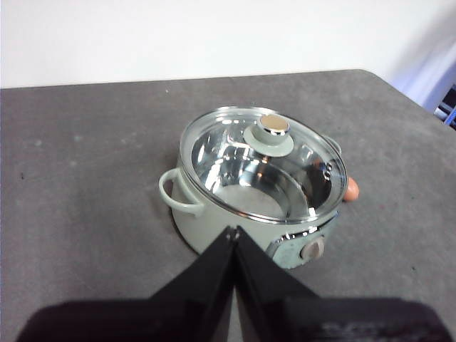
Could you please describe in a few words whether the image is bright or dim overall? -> Bright and clearly lit
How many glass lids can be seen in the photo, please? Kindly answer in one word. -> One
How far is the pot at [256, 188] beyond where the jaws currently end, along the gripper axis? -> About 40.8 cm.
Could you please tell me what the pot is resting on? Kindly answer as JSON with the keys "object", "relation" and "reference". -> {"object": "pot", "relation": "on", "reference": "dark grey surface"}
